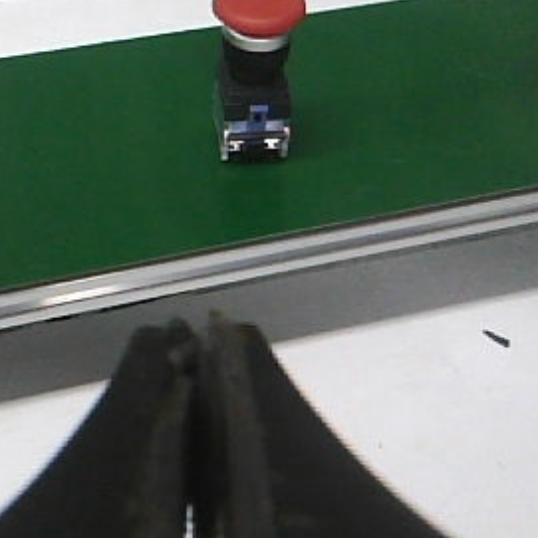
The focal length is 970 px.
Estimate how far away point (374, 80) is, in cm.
47.0
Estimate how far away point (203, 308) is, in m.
0.453
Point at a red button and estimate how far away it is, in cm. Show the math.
Pixel: (261, 6)
Opposite edges: (213, 6), (304, 6)
Size in pixels = 304 - 213 = 91 px
Real size ≈ 3.6 cm
Depth = focal length * real size / size in pixels = 970 * 3.6 / 91 = 38.4 cm
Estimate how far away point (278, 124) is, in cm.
40.7
